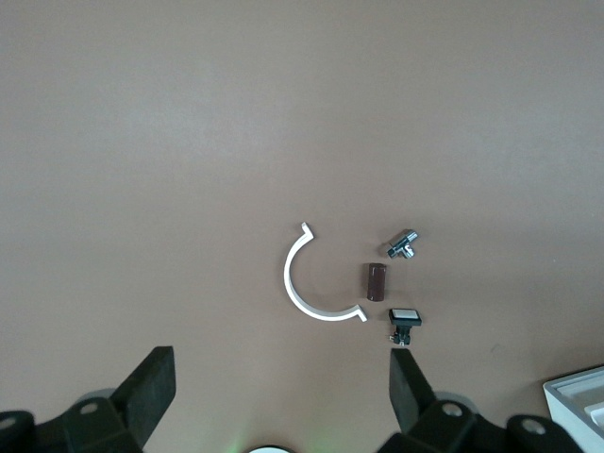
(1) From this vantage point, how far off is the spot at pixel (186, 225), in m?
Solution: 0.638 m
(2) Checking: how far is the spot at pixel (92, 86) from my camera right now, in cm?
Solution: 60.2 cm
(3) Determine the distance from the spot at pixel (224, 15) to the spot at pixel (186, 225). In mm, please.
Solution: 347 mm
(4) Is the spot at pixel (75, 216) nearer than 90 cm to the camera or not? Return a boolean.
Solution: True
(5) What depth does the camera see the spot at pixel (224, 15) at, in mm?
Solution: 578 mm
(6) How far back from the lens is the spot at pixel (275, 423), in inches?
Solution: 27.4 in
